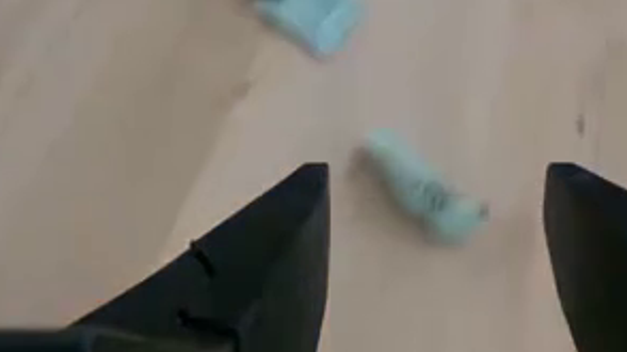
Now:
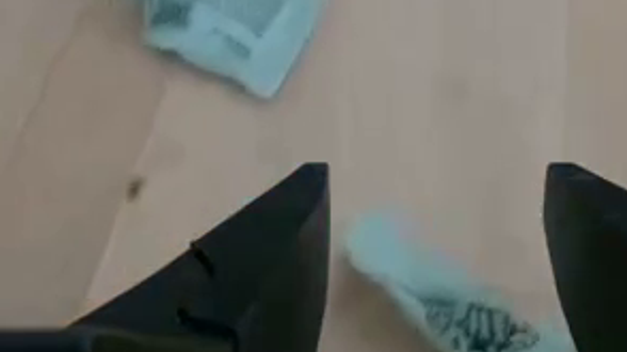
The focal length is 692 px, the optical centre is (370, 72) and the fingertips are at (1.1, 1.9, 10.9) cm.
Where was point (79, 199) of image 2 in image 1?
[201, 95]
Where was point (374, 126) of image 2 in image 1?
[383, 85]
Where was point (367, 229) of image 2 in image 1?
[375, 134]
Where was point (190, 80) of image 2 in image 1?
[279, 37]
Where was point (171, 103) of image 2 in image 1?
[267, 49]
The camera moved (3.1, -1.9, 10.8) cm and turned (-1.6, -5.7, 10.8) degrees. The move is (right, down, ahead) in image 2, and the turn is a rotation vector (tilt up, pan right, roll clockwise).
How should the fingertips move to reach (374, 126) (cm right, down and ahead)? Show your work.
Match in image 1: (383, 85)
Lens distortion: small
With the camera's turn undone = (383, 85) rotated by (1.6, 5.7, -10.8) degrees = (452, 57)
Parallax in x = 452 − 374 = 78 px
Pixels from centre = 452 − 370 = 82 px
Depth = (focal length × move right − pixels from centre × move ahead) ÷ parallax = (692 × 3.1 − 82 × 10.8) ÷ 78 = (2145.2 − 885.6) ÷ 78 = 1259.6 ÷ 78 = 16.1 cm
Right of the camera = (x − centre x) × depth ÷ focal length = (374 − 370) × 16.1 ÷ 692 = 0.1 cm
Down from the camera = (y − centre y) × depth ÷ focal length = (126 − 72) × 16.1 ÷ 692 = 1.3 cm
From the fingertips = (right, down, depth) − fingertips = (0.1, 1.3, 16.1) − (1.1, 1.9, 10.9) = (-1.0, -0.6, 5.2) cm
Between the fingers? no
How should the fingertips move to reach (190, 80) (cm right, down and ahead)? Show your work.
Match in image 1: (279, 37)
Lens distortion: small
With the camera's turn undone = (279, 37) rotated by (1.6, 5.7, -10.8) degrees = (341, 29)
Parallax in x = 341 − 190 = 151 px
Pixels from centre = 341 − 370 = -29 px
Depth = (focal length × move right − pixels from centre × move ahead) ÷ parallax = (692 × 3.1 − (-29) × 10.8) ÷ 151 = (2145.2 − (-313.2)) ÷ 151 = 2458.4 ÷ 151 = 16.3 cm
Right of the camera = (x − centre x) × depth ÷ focal length = (190 − 370) × 16.3 ÷ 692 = -4.2 cm
Down from the camera = (y − centre y) × depth ÷ focal length = (80 − 72) × 16.3 ÷ 692 = 0.2 cm
From the fingertips = (right, down, depth) − fingertips = (-4.2, 0.2, 16.3) − (1.1, 1.9, 10.9) = (-5.3, -1.7, 5.4) cm
Between the fingers? no
